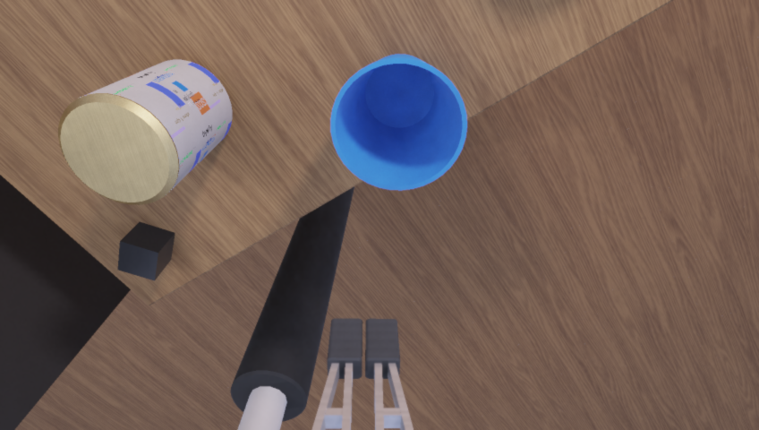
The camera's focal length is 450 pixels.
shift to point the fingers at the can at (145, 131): Left by 13 cm; up by 0 cm.
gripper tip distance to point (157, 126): 21 cm.
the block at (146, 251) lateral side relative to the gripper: Left.
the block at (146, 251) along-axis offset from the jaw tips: 25 cm.
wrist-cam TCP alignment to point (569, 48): Right by 15 cm; up by 3 cm.
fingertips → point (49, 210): 44 cm.
